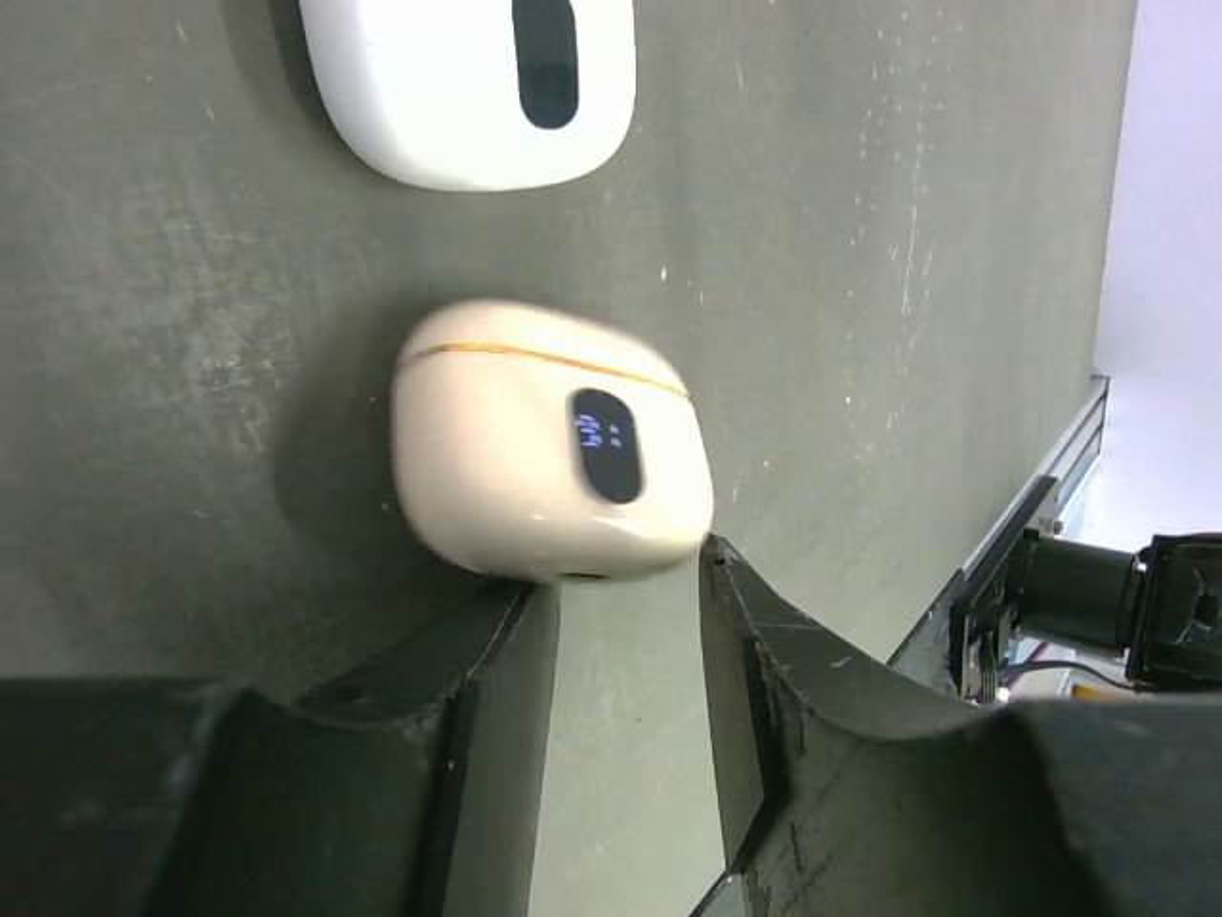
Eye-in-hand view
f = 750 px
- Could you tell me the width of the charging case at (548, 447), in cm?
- 5.0 cm
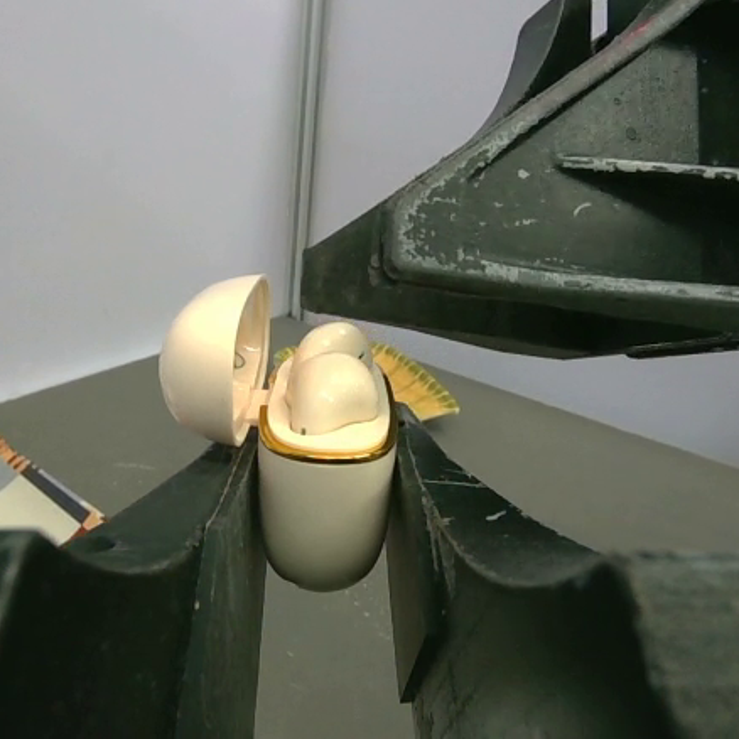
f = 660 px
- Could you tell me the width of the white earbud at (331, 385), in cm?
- 1.4 cm
